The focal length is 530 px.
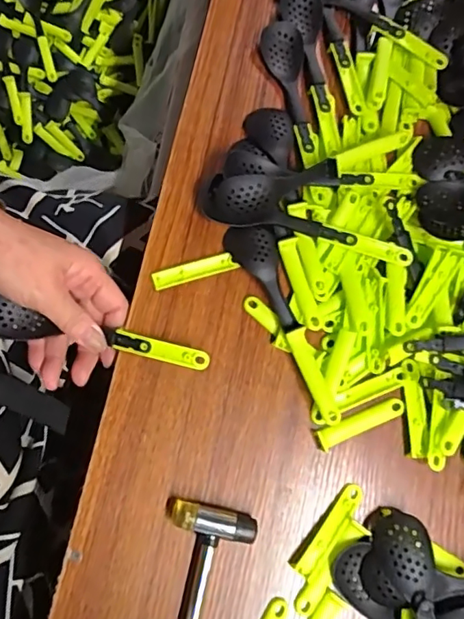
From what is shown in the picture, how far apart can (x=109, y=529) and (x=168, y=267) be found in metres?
0.202

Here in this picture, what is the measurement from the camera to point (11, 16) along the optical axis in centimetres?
83.0

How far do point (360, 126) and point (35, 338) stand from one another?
334mm

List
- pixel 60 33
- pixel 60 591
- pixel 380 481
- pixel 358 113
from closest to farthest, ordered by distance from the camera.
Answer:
pixel 60 591 < pixel 380 481 < pixel 358 113 < pixel 60 33

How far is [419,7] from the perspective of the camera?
19.23 inches

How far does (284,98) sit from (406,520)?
0.365 meters

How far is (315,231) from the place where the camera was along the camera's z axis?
1.423ft

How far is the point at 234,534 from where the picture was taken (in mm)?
386

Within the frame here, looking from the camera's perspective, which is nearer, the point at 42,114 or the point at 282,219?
the point at 282,219

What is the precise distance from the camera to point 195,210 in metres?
0.442

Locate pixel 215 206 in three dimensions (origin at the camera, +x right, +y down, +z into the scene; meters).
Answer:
(-0.013, -0.084, 0.427)

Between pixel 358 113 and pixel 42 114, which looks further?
pixel 42 114

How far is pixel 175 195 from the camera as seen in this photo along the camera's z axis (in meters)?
0.439

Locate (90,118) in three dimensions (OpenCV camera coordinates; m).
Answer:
(-0.234, -0.316, 0.852)

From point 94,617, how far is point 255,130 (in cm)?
39.8

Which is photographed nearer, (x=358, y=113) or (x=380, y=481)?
(x=380, y=481)

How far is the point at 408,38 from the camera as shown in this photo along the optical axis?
0.482 m

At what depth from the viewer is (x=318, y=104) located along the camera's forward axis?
468mm

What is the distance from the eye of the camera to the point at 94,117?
33.60 inches

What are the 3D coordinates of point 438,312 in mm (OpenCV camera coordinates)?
(166, 2, 431)

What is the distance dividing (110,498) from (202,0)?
66.3 centimetres

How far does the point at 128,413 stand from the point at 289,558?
0.161 m

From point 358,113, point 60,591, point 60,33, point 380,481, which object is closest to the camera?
point 60,591
